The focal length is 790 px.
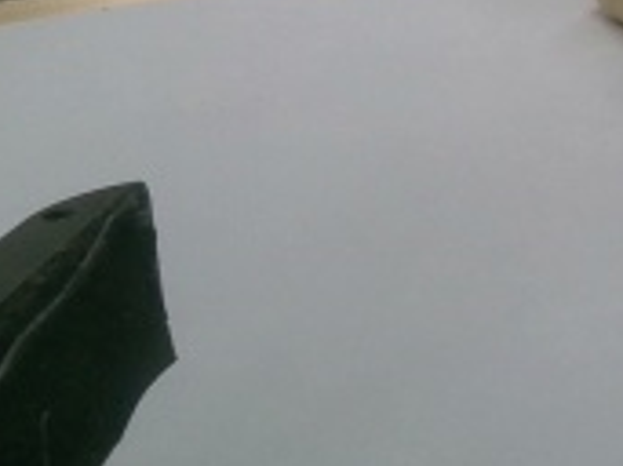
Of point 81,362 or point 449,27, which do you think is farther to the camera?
point 449,27

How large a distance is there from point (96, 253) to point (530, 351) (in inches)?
6.20

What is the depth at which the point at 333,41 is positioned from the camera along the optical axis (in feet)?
1.23

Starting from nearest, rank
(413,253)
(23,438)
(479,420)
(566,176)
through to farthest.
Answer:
(23,438)
(479,420)
(413,253)
(566,176)

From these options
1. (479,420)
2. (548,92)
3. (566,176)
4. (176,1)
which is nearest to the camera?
(479,420)

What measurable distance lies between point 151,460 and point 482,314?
0.310 feet

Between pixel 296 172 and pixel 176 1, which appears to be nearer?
pixel 296 172

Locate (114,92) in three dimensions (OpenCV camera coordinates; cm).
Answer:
(-8.0, -5.9, 34.3)

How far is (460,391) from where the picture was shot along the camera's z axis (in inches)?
8.13

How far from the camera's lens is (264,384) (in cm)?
21.4

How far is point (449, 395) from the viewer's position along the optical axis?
205mm

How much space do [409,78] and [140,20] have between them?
5.74 inches

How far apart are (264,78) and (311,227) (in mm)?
109

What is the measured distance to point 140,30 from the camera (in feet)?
1.29

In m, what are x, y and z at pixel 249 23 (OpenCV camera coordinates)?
(-0.030, -0.104, 0.394)

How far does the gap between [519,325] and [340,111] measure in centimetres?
13.5

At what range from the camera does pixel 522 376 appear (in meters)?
0.21

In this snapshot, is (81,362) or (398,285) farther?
(398,285)

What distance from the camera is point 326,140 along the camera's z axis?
1.002ft

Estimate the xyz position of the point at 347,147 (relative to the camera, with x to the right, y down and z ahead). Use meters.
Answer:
(0.014, -0.033, 0.302)

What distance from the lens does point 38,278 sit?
7.6 centimetres

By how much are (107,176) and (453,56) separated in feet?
0.53

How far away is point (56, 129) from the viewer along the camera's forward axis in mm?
322
